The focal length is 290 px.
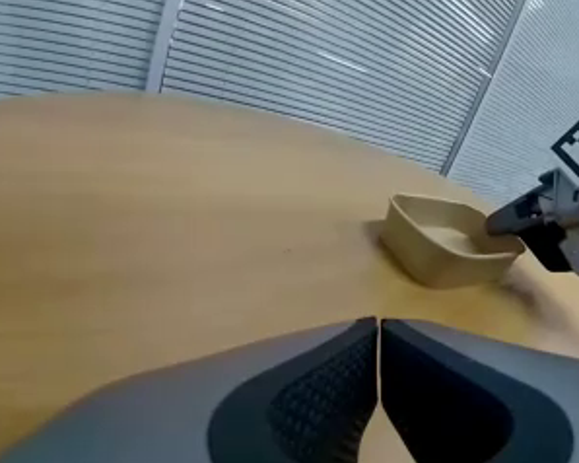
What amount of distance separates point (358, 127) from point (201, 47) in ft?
1.818

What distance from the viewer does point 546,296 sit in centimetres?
28.7

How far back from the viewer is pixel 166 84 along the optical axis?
72.6 cm

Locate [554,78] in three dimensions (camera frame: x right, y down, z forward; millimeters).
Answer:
(1424, -832, 1032)

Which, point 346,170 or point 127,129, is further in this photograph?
point 346,170

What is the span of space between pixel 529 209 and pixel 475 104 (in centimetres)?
106.2

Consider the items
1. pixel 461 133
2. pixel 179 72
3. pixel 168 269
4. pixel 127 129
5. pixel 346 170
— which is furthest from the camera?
pixel 461 133

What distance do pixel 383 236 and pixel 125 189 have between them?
0.900 feet

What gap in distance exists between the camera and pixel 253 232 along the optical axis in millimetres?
282

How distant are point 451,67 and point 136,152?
1090 millimetres

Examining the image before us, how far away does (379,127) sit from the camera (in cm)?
97.0

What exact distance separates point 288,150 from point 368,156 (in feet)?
0.741

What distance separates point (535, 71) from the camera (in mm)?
978

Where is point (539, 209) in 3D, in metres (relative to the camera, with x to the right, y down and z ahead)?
(0.273, -0.017, 0.248)

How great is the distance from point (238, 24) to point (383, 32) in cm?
45.1

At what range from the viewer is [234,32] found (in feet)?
2.248

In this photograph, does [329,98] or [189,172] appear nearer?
[189,172]

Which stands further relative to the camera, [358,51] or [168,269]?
[358,51]

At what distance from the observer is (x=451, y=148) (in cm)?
113.4

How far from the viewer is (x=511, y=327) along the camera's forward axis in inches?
8.99

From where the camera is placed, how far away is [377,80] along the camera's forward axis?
0.859 metres

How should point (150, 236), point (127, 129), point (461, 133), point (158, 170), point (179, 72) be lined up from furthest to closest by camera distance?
point (461, 133) > point (179, 72) > point (127, 129) > point (158, 170) > point (150, 236)

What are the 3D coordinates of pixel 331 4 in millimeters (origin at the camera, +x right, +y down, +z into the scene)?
(82, -639, 685)
